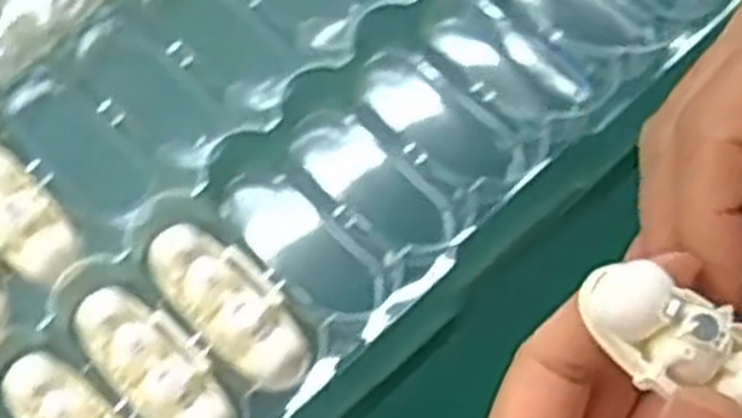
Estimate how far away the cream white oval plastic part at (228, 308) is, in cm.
31.5
